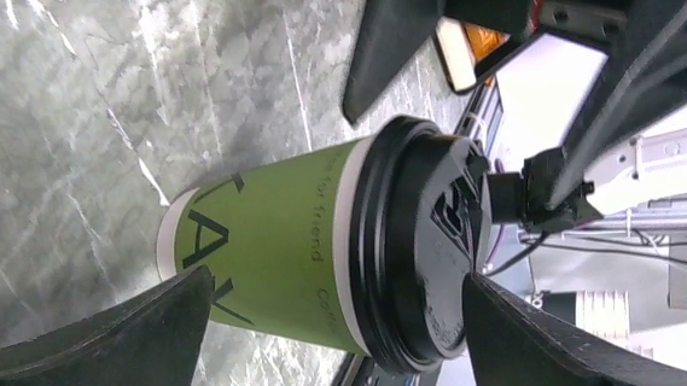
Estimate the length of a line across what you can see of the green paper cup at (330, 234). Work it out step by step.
Physical span ≈ 13.0 cm
Edges: (168, 211), (475, 255)
Apparent span = sqrt((475 - 168)^2 + (255 - 211)^2) = 310 px
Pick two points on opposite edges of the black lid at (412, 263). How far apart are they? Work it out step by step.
Physical span ≈ 8.3 cm
Edges: (391, 369), (439, 130)
Apparent span = sqrt((439 - 391)^2 + (369 - 130)^2) = 244 px
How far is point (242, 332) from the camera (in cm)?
24.3
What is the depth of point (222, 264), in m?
0.177
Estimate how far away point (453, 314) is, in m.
0.162
